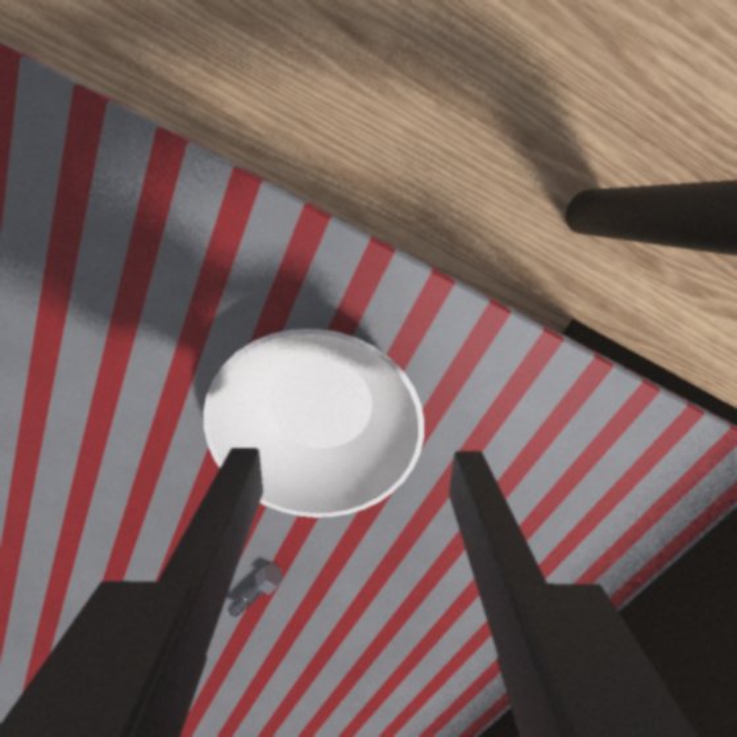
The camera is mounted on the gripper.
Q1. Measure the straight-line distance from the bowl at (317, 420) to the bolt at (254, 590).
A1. Best guess: 0.165 m.

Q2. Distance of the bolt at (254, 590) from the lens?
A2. Around 0.309 m.

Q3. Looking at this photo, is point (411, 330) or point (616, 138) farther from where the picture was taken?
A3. Point (616, 138), it's more distant.

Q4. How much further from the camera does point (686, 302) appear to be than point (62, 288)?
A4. Something like 0.676 m.

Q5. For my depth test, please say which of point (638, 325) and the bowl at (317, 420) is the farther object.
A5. Point (638, 325) lies farther out.

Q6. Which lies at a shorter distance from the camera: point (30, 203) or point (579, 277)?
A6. point (30, 203)

